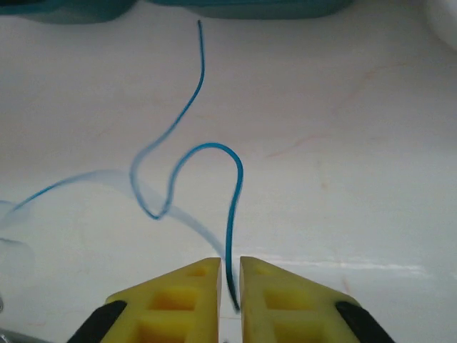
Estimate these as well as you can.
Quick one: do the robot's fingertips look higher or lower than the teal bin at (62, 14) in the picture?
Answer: lower
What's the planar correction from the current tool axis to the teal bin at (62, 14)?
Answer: left by 12.4cm; up by 8.3cm
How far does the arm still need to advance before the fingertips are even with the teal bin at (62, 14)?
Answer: 16.4cm
